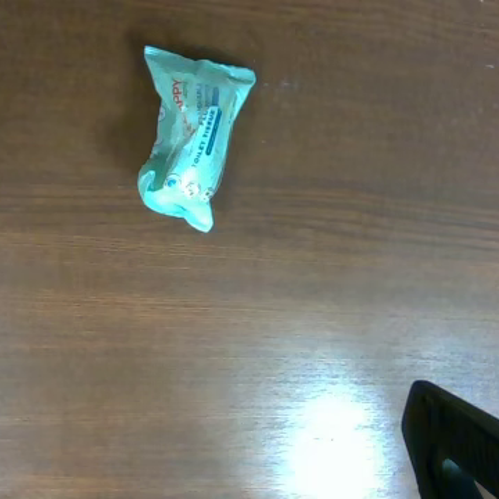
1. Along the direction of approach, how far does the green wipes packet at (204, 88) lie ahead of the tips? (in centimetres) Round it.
26
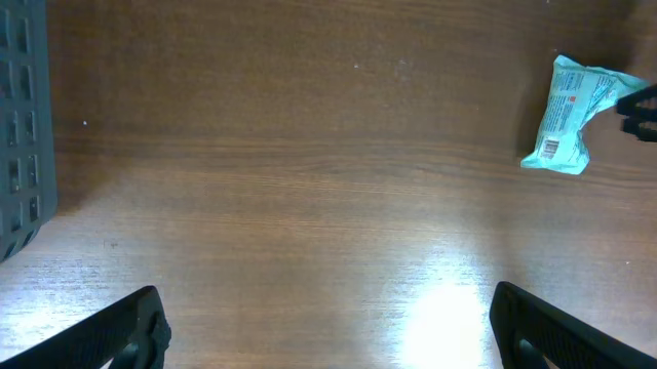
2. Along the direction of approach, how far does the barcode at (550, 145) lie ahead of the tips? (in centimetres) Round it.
28
